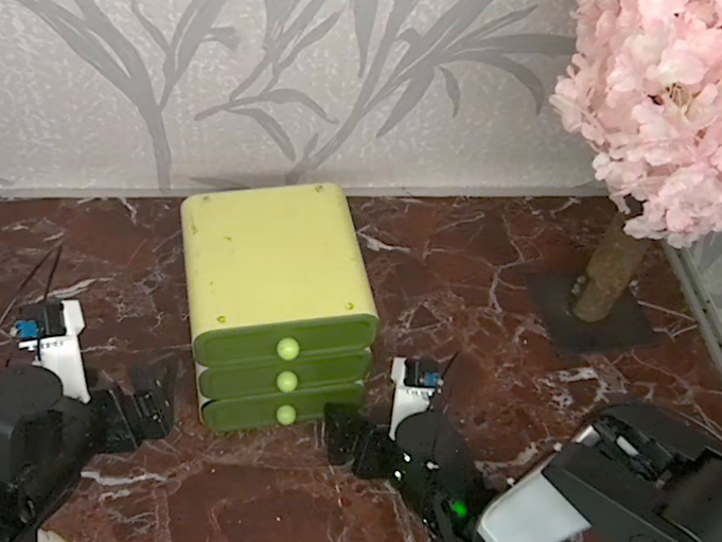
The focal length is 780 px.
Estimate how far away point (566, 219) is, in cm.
120.8
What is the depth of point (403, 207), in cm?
122.5
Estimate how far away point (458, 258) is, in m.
1.157
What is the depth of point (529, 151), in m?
1.228
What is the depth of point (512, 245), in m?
1.172
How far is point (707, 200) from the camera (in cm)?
74.6
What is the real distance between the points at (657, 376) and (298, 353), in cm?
52.8
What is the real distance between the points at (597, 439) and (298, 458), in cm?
43.3
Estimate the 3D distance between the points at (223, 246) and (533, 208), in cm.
59.4
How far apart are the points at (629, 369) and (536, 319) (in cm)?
13.1
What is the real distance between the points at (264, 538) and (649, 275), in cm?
68.0
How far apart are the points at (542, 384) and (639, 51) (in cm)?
51.2
